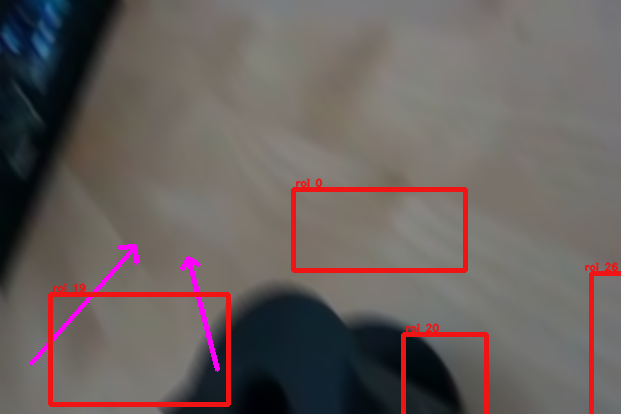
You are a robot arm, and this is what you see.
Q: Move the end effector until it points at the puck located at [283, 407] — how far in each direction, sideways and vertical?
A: 0.3 centimeters to the left and 0.6 centimeters down
